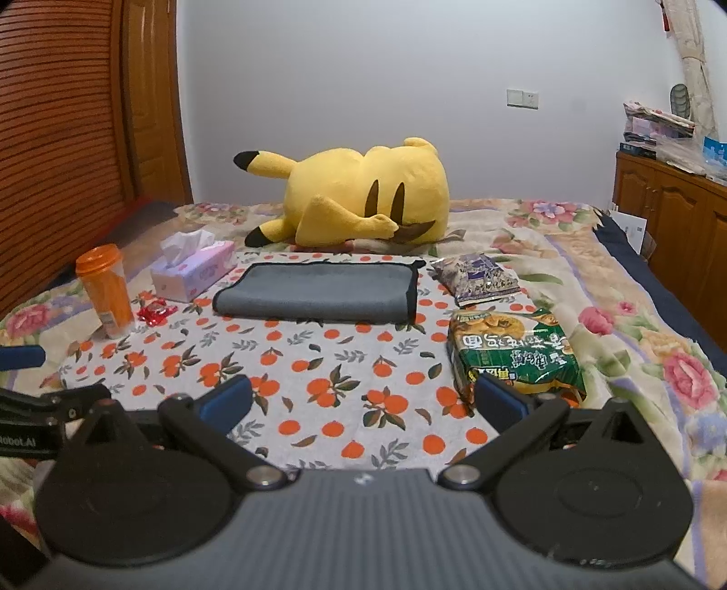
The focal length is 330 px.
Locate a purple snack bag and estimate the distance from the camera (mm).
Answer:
[477, 279], 503 mm

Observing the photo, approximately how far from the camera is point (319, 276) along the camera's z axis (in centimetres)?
56.4

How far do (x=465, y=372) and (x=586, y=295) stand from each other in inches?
14.91

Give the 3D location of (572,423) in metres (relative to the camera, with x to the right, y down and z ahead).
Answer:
(0.058, 0.035, 0.077)

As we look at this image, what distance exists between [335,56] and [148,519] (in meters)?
1.91

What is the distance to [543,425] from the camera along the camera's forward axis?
0.233 ft

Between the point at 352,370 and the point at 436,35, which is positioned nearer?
the point at 352,370

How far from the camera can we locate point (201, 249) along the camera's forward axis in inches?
22.68

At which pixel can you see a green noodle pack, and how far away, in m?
(513, 358), 0.315 m

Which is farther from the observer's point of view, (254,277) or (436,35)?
(436,35)

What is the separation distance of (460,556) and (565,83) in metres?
1.97

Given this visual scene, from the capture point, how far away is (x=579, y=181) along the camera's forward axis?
1.49 m

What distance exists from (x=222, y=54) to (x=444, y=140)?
4.599 ft

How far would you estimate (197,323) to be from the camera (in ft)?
1.52

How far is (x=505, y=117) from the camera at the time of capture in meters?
1.44

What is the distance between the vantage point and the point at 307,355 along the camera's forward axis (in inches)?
15.54

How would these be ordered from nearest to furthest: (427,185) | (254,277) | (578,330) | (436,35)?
1. (578,330)
2. (254,277)
3. (427,185)
4. (436,35)

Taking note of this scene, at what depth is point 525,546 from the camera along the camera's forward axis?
0.04 m

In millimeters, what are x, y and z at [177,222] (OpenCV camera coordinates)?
(-594, -239, 932)
